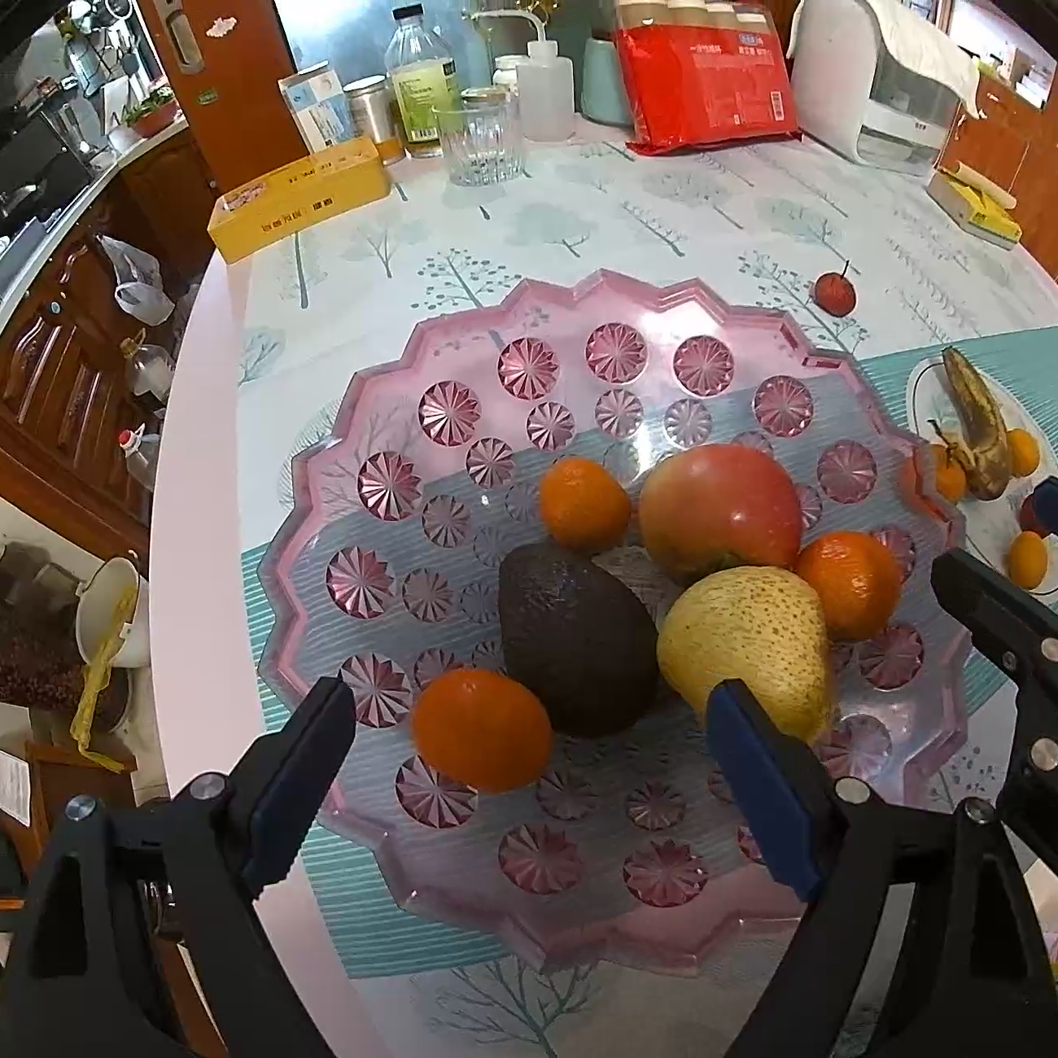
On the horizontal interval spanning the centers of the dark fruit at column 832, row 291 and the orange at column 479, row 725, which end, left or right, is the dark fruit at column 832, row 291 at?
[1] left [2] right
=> [2]
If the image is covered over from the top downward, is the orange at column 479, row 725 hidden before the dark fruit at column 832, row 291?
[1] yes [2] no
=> [2]
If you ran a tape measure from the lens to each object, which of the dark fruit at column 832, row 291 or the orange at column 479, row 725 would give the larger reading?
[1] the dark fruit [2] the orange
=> [1]
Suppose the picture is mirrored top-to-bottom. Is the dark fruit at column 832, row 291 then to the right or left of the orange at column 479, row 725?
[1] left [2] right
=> [2]
